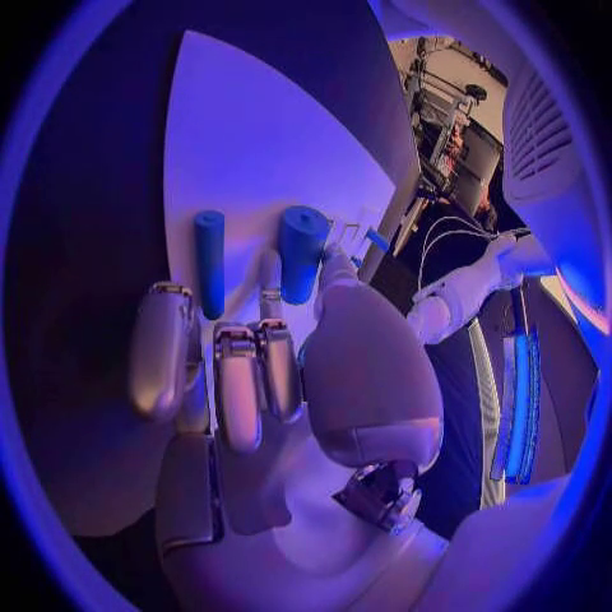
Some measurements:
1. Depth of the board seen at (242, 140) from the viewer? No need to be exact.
About 68 mm.
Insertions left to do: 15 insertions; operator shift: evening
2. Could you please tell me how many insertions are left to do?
There are 15 insertions left to do.
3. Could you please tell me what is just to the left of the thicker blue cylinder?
A thinner blue cylinder
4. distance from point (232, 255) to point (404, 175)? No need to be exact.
About 422 mm.
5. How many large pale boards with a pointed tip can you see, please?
Just one
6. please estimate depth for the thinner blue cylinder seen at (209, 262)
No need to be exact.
About 73 mm.
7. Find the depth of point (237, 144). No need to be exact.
About 67 mm.
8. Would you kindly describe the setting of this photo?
It looks like an indoor space lit in blue and purple, with some equipment in the background.
